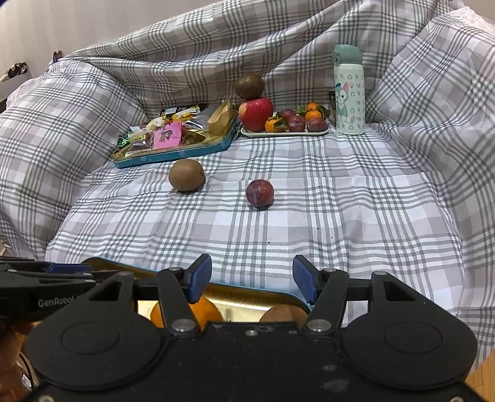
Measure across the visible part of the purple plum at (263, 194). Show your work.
Actual size ≈ 3.8 cm
Endpoints: (245, 194), (274, 194)
Size in the image = 274 − 245 = 29 px
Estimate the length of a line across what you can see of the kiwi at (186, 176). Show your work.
Actual size ≈ 6.0 cm
Endpoints: (168, 176), (205, 176)
Size in the image = 205 − 168 = 37 px
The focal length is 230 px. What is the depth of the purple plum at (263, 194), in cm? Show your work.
Depth = focal length × actual size / size in the image = 230 × 3.8 / 29 = 30.1 cm
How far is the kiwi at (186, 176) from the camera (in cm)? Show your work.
Depth = focal length × actual size / size in the image = 230 × 6.0 / 37 = 37.3 cm
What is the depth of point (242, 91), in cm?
44.4
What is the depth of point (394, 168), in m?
0.34
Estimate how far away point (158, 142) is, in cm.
46.3
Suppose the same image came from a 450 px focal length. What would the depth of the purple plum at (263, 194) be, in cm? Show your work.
Depth = focal length × actual size / size in the image = 450 × 3.8 / 29 = 59.0 cm
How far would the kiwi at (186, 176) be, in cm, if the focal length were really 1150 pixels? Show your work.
Depth = focal length × actual size / size in the image = 1150 × 6.0 / 37 = 186.5 cm
